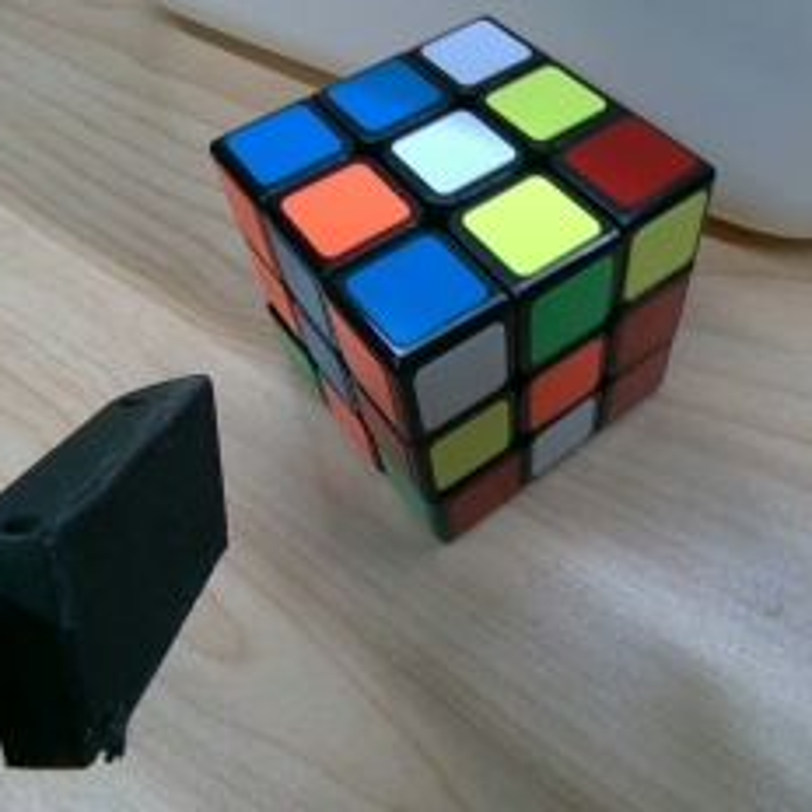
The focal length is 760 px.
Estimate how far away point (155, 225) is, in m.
0.193
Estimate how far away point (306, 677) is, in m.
0.129
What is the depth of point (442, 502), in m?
0.126
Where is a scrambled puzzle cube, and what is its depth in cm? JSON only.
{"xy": [470, 208], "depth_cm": 10.7}
